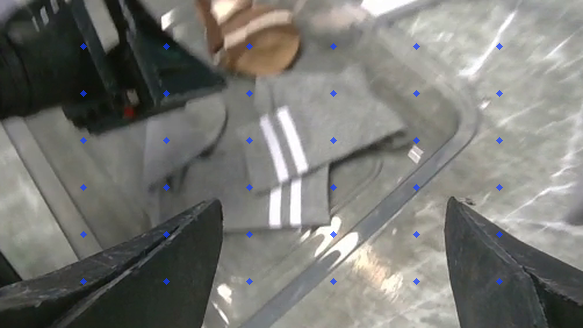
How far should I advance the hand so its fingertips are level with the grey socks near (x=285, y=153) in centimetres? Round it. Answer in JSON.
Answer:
{"value_cm": 20}
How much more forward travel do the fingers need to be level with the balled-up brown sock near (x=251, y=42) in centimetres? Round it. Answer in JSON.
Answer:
{"value_cm": 33}
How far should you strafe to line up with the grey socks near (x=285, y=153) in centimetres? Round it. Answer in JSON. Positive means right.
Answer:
{"right_cm": -5}
